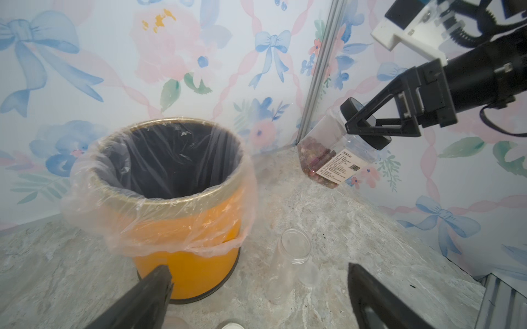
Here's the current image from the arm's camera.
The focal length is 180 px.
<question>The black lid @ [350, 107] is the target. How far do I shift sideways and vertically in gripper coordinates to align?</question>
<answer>13.2 centimeters to the right and 4.0 centimeters up</answer>
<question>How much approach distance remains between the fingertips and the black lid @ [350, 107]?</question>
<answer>about 21.5 centimeters</answer>
